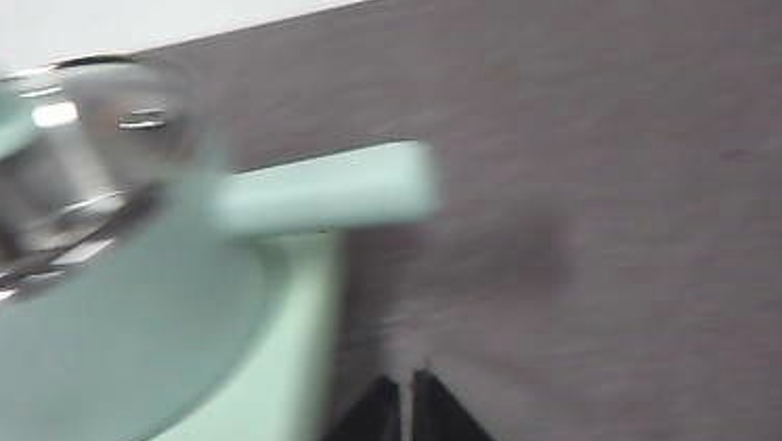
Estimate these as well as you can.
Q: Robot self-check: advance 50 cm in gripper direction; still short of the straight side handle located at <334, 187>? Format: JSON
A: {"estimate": false}
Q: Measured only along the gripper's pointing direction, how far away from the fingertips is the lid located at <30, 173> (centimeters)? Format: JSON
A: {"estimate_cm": 23.3}
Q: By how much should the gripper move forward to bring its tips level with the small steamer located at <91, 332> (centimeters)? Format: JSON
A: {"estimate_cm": 18.4}
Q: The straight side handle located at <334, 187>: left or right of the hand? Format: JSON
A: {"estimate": "left"}
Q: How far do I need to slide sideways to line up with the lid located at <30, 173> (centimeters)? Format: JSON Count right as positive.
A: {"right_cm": -14.1}
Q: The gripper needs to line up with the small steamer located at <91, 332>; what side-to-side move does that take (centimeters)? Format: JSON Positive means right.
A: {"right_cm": -10.8}
